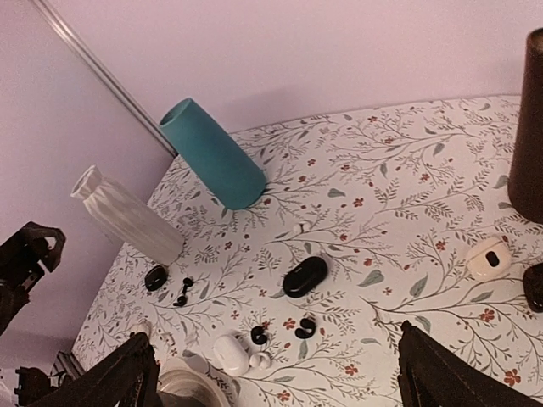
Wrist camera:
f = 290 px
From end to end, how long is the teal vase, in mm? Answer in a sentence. Measured along its longest side, the teal vase is about 222mm.
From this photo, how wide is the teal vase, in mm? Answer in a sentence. The real-world width of the teal vase is close to 83mm.
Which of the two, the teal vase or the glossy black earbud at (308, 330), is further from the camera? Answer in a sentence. Of the pair the teal vase and the glossy black earbud at (308, 330), the one farther out is the teal vase.
